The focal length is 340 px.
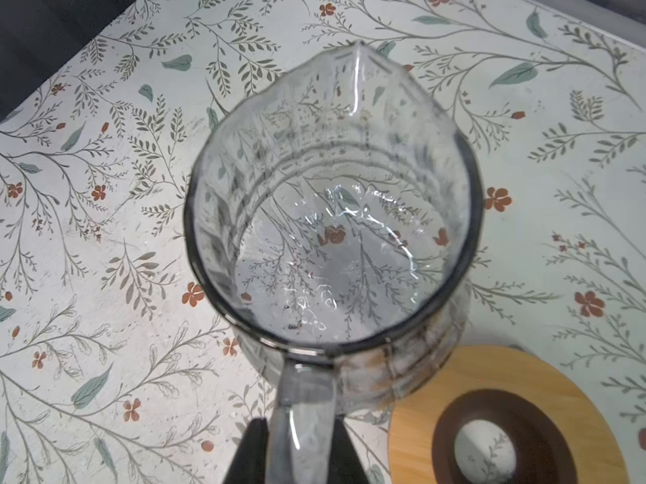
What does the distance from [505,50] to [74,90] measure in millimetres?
384

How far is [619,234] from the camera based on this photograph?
0.214m

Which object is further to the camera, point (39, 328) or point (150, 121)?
point (150, 121)

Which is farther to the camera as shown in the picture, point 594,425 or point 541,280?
point 541,280

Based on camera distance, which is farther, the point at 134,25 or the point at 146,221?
the point at 134,25

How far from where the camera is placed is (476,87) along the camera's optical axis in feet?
0.850

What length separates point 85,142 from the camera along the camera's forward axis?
294mm

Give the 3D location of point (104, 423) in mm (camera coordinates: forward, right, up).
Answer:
(214, -145, -112)

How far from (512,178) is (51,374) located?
34.3 cm

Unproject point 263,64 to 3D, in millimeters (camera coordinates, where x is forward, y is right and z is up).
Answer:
(294, -53, 145)

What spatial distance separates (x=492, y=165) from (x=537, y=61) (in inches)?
3.41

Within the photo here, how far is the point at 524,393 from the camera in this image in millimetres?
172

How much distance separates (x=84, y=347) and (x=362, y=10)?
13.28 inches

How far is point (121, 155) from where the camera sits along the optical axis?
28.4cm

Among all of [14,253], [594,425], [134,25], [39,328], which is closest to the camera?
[594,425]

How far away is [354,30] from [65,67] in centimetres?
29.2

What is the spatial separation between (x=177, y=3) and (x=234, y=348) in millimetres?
328

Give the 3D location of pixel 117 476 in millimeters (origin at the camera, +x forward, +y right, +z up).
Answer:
(203, -129, -137)

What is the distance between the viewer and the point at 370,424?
199 millimetres

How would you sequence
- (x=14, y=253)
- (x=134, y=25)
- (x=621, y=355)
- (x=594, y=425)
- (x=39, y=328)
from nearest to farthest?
(x=594, y=425) < (x=621, y=355) < (x=39, y=328) < (x=14, y=253) < (x=134, y=25)

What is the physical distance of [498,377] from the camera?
0.176m

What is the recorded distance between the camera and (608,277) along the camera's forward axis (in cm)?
20.7

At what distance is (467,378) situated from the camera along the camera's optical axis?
0.177m
